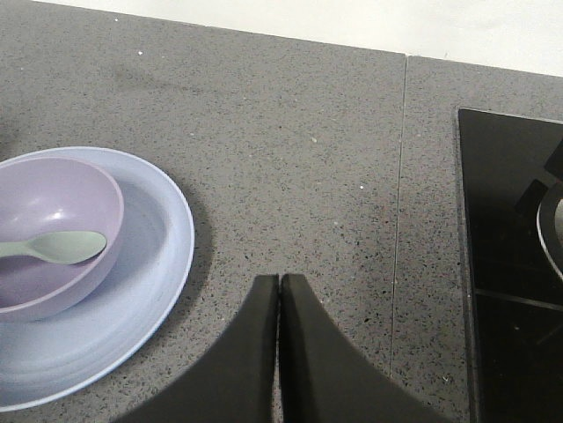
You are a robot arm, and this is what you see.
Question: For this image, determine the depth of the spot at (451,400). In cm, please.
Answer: 29.2 cm

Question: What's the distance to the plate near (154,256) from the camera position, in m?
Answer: 0.351 m

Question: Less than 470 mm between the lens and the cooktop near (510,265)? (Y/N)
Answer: Y

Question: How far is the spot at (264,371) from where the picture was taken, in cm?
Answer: 7.4 cm

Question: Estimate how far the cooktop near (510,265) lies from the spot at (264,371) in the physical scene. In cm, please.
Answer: 34.3 cm

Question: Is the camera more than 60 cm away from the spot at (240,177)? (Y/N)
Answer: N

